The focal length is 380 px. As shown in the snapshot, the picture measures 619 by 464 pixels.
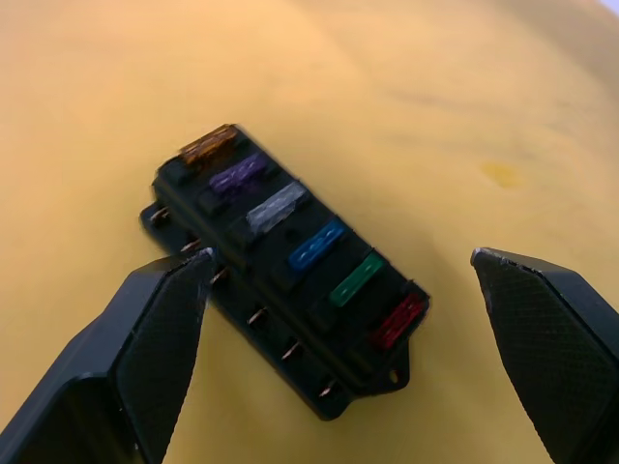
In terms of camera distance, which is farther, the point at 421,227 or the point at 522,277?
the point at 421,227

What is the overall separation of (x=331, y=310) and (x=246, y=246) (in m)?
0.031

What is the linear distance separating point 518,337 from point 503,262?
0.017 meters

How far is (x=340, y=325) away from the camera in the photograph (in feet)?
0.357

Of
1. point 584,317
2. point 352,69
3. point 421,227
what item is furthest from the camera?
point 352,69

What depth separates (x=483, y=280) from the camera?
3.92 inches

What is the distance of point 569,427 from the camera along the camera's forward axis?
0.214ft

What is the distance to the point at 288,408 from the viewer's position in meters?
0.117

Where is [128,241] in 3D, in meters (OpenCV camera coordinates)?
(-0.065, 0.005, 0.137)

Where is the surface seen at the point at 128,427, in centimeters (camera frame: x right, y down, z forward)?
(-2.9, 3.2, 6.0)

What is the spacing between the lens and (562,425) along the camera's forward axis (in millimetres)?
67

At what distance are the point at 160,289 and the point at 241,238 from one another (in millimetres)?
43

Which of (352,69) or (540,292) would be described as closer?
(540,292)

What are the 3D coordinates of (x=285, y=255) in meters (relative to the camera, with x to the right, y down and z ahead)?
(-0.007, 0.008, 0.114)

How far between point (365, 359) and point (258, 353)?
38 mm

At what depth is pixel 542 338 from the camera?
0.073 meters

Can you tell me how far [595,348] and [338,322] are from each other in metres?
0.061

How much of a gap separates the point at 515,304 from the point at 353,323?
0.142 feet

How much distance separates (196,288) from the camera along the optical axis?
91 millimetres

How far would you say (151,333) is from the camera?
0.065 metres

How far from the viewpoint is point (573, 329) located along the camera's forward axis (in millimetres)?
64

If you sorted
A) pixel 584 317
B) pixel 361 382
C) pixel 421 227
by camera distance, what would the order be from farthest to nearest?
pixel 421 227, pixel 361 382, pixel 584 317

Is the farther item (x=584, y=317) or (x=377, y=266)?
(x=377, y=266)
